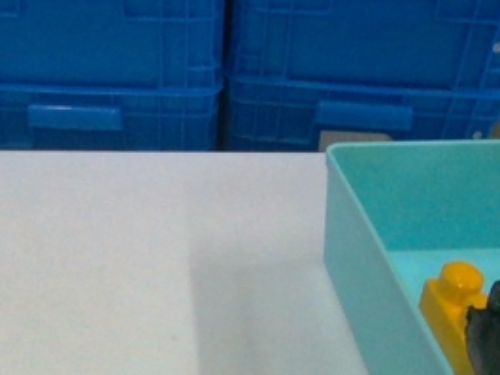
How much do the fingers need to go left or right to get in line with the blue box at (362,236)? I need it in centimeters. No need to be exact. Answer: right: 10
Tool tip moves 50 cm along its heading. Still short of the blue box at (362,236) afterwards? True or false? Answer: false
